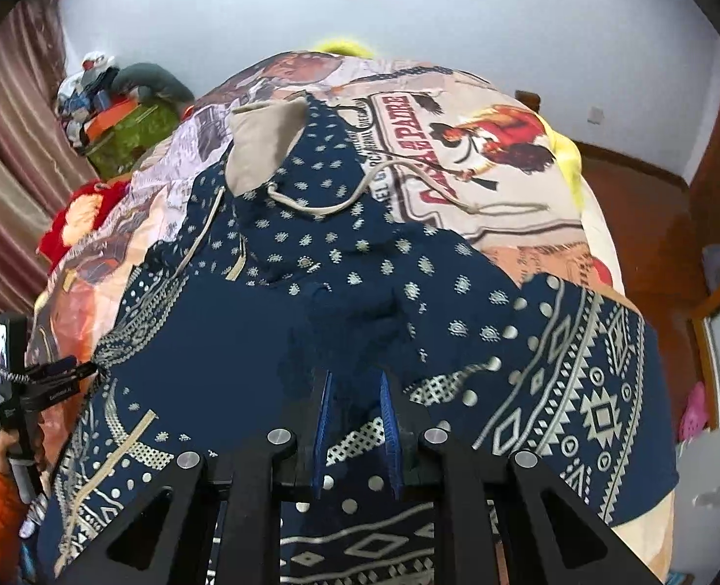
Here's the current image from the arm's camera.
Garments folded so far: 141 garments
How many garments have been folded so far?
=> So far, 141 garments have been folded.
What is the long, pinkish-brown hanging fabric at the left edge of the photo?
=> It is a curtain.
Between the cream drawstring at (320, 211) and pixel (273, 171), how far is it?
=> 0.077 m
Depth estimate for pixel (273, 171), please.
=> 0.271 m
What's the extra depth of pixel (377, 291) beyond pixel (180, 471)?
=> 0.153 m
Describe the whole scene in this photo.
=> A navy hooded garment with cream patterns is spread out on a bed with a colorful printed cover. Dark gripper jaws with blue inner pads reach in from the bottom, and another gripper is visible at the left edge. Behind the bed are a pale wall, a pinkish-brown curtain and a pile of colorful items, with a reddish-brown floor on the right.
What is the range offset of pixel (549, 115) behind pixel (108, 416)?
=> 0.895 m
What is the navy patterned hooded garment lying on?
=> A bed with a printed cover
